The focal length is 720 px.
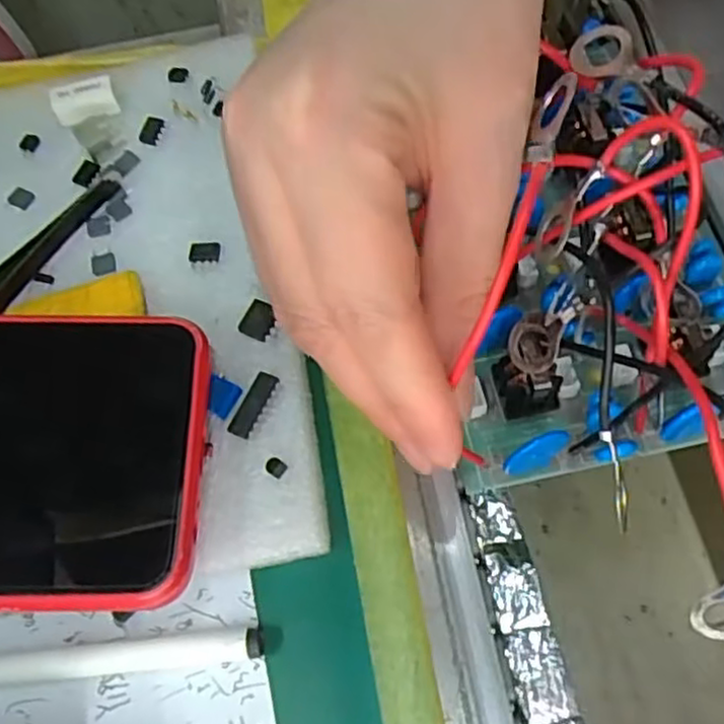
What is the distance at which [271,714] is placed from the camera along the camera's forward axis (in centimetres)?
17.7

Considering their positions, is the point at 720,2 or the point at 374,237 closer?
the point at 374,237

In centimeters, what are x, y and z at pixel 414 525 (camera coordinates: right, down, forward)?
(1.4, 4.4, 19.2)

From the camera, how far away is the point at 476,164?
0.497 feet

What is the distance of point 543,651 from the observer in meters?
0.275

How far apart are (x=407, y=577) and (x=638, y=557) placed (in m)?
0.153

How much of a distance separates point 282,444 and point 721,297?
13.7cm

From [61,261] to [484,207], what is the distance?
14.3 centimetres

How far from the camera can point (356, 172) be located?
12.9cm

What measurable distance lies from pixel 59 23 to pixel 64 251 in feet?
1.239

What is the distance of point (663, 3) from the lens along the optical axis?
10.31 inches

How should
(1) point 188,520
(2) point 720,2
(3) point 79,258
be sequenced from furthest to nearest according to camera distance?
(2) point 720,2, (3) point 79,258, (1) point 188,520

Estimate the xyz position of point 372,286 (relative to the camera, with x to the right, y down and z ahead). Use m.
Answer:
(0.002, -0.014, 0.136)

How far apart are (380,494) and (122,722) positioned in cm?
8.5

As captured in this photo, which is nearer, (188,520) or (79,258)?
(188,520)

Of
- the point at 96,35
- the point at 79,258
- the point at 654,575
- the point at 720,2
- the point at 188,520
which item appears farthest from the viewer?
the point at 96,35

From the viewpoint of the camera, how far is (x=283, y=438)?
0.639 feet

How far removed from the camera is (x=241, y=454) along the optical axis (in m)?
0.195

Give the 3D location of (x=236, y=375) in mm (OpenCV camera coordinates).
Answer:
(-36, 4, 206)

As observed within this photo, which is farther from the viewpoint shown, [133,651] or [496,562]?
[496,562]

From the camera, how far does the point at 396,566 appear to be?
0.601ft

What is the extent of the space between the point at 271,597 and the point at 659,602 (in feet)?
0.577

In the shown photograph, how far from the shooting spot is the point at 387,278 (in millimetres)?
136
